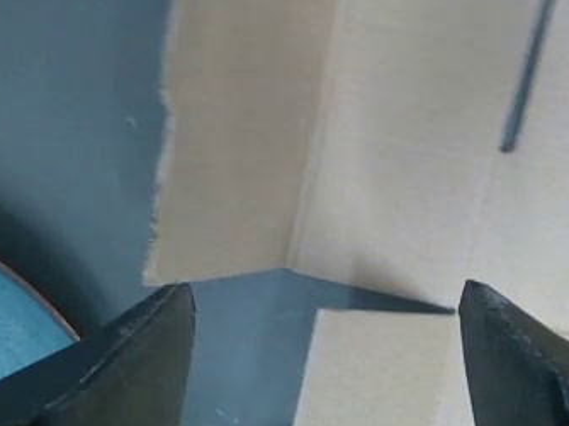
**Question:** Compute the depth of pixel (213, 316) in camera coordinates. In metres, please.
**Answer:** approx. 0.257 metres

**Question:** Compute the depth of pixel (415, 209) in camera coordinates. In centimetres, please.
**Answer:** approx. 23.4 centimetres

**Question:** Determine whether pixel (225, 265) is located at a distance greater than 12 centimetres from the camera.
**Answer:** yes

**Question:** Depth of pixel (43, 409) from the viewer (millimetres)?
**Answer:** approx. 82 millimetres

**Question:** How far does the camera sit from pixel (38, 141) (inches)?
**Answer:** approx. 9.7 inches

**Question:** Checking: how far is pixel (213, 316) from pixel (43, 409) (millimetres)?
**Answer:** approx. 176 millimetres

